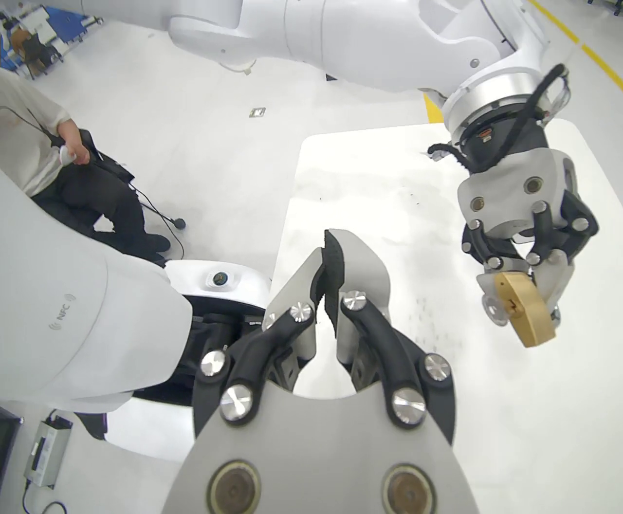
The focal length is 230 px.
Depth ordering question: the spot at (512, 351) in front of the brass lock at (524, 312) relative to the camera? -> no
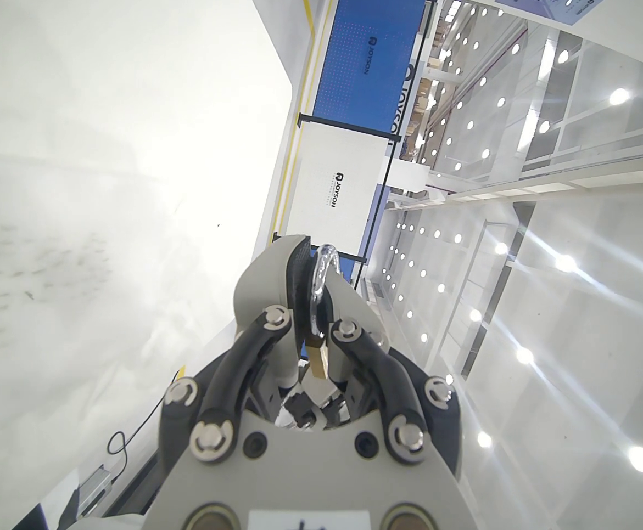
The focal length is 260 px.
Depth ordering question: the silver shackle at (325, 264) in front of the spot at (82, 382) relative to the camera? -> yes
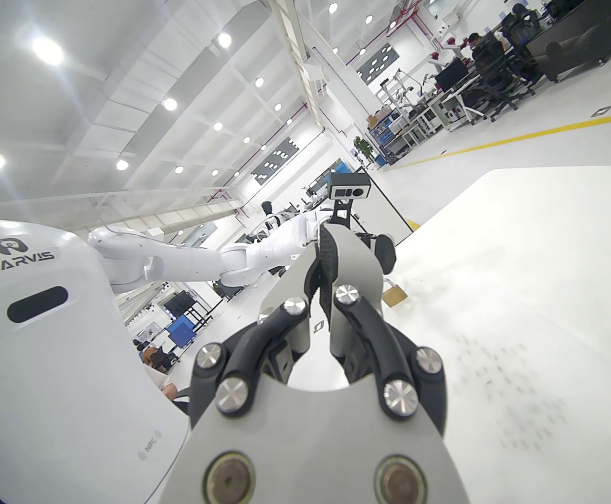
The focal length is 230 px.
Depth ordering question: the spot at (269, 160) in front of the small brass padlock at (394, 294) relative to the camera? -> no
